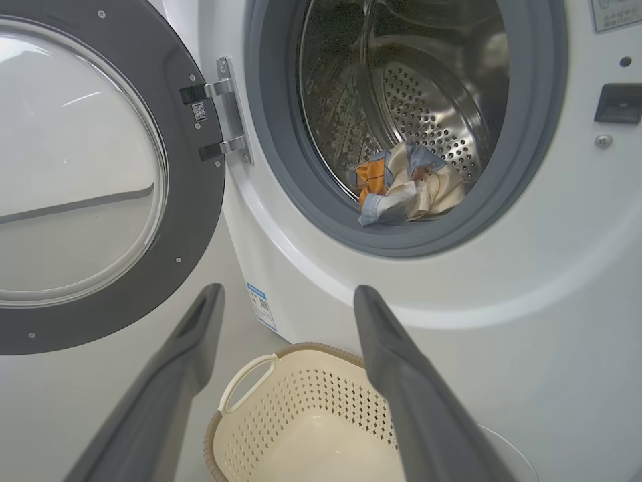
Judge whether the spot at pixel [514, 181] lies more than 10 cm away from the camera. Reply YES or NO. YES.
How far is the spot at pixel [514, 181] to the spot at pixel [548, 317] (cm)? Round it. About 11 cm.
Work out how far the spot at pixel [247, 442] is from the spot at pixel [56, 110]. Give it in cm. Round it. They're about 49 cm apart.
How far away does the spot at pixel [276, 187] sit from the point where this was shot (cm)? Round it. Close to 48 cm.
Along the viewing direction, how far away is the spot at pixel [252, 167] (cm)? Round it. It's 50 cm away.
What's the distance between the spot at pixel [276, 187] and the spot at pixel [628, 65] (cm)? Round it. Roughly 37 cm.
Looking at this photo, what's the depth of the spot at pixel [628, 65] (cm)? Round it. The spot at pixel [628, 65] sits about 20 cm away.
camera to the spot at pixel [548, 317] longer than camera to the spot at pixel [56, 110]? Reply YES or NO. NO.
